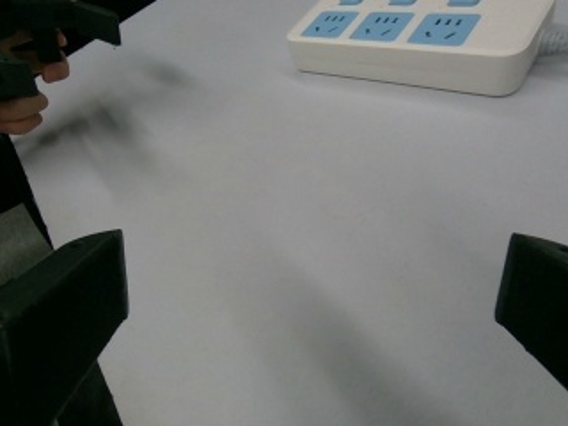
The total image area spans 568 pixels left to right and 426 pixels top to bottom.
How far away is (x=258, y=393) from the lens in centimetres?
17.3

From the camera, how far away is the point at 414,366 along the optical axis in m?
0.161

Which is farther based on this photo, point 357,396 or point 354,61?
point 354,61

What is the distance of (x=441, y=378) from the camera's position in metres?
0.155

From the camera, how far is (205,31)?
0.419m

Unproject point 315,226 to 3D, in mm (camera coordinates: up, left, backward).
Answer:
(-7, -17, -218)

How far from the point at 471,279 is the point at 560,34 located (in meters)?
0.157

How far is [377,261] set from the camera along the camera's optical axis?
0.636 feet

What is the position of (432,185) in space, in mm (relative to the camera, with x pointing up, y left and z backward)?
(15, -80, -211)

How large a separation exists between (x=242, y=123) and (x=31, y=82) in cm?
14.2

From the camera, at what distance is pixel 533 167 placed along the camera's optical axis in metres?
0.198

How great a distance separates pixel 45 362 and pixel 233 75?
1.045 ft

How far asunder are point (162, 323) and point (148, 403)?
4.1 cm

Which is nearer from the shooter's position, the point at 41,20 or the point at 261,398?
the point at 261,398

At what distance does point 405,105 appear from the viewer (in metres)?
0.254

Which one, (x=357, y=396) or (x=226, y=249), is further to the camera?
(x=226, y=249)

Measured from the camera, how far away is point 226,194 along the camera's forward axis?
0.840ft

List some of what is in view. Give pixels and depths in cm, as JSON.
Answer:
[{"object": "power strip", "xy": [423, 39], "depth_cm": 24.1}]
